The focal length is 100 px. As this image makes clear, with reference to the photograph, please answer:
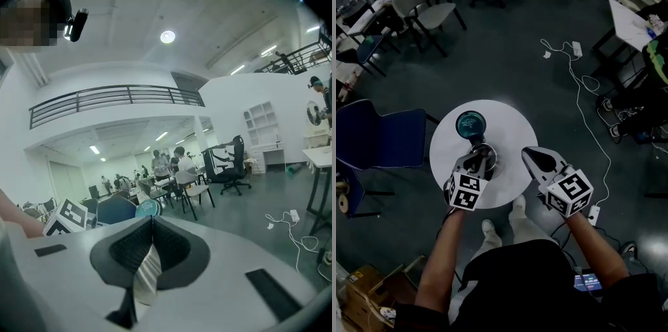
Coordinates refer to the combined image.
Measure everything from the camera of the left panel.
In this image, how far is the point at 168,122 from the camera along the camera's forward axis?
4020 millimetres

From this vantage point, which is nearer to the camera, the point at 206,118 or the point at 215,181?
the point at 215,181

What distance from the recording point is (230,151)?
3.122 m

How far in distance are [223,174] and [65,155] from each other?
600.6 centimetres

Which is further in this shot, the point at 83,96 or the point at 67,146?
the point at 67,146

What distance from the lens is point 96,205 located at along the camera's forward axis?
3.817 ft

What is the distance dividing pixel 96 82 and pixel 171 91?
286.5cm

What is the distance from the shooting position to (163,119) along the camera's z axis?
3.114 m

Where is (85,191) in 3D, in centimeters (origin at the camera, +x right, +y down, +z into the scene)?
(-505.5, 164.7, 486.0)

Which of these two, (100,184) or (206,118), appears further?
(100,184)

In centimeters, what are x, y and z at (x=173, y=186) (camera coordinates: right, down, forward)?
(19.5, 52.1, 248.9)

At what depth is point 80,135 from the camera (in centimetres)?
238.4

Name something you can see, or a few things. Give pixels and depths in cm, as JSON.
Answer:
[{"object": "railed mezzanine gallery", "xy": [118, 97], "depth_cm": 241.9}]

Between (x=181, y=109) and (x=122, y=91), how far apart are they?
208.2 centimetres

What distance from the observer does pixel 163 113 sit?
2.863m

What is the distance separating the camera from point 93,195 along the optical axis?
5.358 meters

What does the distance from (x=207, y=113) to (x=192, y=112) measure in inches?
36.16

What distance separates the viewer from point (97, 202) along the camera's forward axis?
3.888 feet
